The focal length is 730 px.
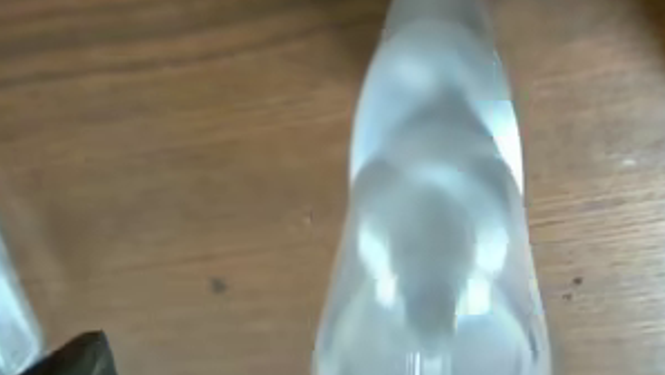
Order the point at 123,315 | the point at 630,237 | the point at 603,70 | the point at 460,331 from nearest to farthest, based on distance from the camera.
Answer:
the point at 460,331 < the point at 603,70 < the point at 630,237 < the point at 123,315

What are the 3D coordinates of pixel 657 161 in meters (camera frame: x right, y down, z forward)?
(0.103, -0.008, 0.224)

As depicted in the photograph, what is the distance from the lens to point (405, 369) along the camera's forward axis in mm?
102

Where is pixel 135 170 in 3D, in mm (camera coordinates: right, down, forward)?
(-67, -6, 255)

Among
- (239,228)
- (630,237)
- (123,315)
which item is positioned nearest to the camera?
(630,237)

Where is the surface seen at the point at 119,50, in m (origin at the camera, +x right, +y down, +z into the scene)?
(-0.069, -0.045, 0.235)

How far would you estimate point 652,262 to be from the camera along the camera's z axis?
0.24 metres

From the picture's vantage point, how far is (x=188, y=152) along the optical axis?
248 millimetres

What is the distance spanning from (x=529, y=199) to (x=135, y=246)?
0.14 metres

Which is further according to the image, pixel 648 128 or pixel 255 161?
pixel 255 161

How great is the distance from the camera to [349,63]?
8.87 inches

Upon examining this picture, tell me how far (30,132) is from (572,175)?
0.18m

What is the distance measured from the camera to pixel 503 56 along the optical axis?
8.51 inches

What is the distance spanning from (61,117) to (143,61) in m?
0.04

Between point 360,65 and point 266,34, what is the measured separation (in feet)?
0.10

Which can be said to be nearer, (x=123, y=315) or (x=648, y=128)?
(x=648, y=128)

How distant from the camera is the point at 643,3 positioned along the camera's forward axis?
0.665 ft

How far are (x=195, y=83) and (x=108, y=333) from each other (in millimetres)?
111

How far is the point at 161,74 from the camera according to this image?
237mm

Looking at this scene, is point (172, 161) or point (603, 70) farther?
point (172, 161)

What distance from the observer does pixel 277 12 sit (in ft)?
0.73

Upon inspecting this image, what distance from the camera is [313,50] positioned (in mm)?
225

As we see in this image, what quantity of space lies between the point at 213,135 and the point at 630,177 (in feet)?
0.45
